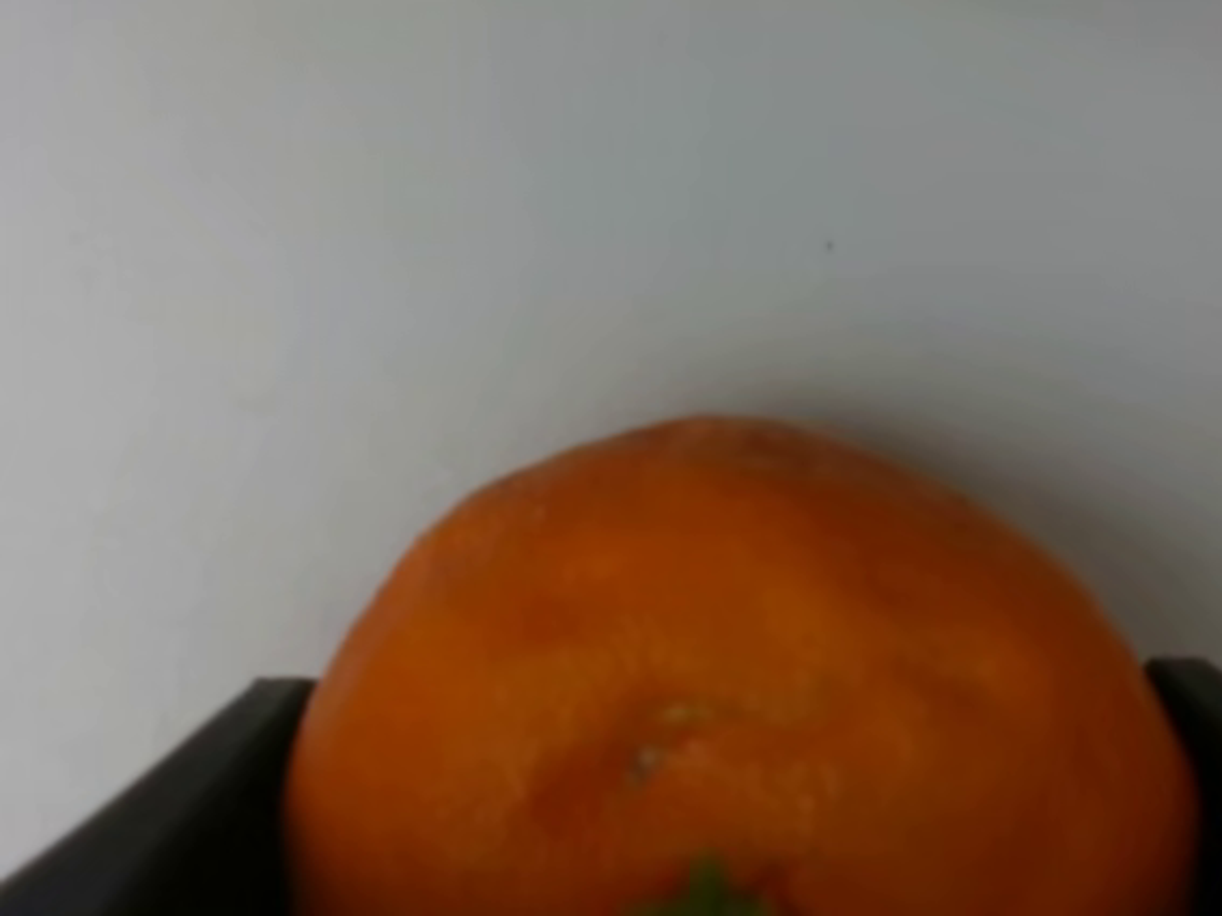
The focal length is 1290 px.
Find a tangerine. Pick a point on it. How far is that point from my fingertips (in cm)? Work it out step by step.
Where the fingertips would meet: at (736, 740), depth ≈ 12.0 cm
Tangerine: at (733, 682), depth ≈ 8.6 cm
Forward = object depth - fingertip depth = 8.6 - 12.0 = -3.4 cm
Right of the fingertips ≈ -0.1 cm
Down from the fingertips ≈ -1.2 cm
Total distance = sqrt(forward^2 + right^2 + down^2) = sqrt((-3.4)^2 + (-0.1)^2 + (-1.2)^2) = 3.6 cm
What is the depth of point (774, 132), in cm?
14.6
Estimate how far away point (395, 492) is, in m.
0.15
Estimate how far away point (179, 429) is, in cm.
14.7
